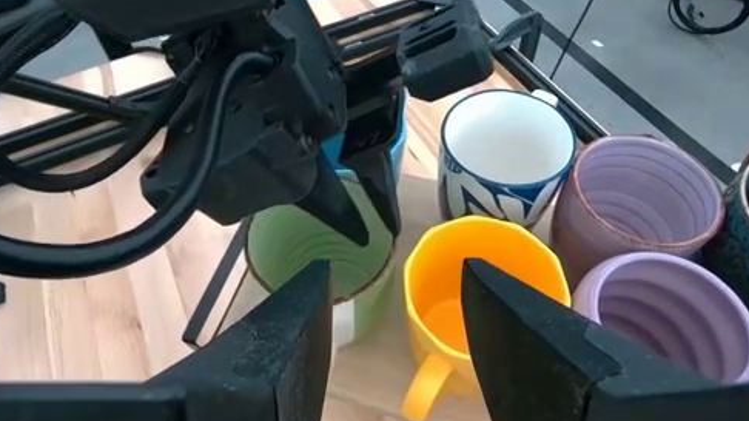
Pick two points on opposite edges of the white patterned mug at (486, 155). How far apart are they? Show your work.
Physical size ≈ 8.0 cm
Endpoints: (441, 152), (571, 161)
Size in pixels = √((571 − 441)² + (161 − 152)²) = 130 px
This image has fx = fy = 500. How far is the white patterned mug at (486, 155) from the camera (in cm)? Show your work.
Depth = focal length × physical size ÷ size in pixels = 500 × 8.0 ÷ 130 = 30.8 cm
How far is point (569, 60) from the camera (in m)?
2.040
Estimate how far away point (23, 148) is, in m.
0.681
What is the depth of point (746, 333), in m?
0.241
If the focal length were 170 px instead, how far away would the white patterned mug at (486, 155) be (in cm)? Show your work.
Depth = focal length × physical size ÷ size in pixels = 170 × 8.0 ÷ 130 = 10.5 cm
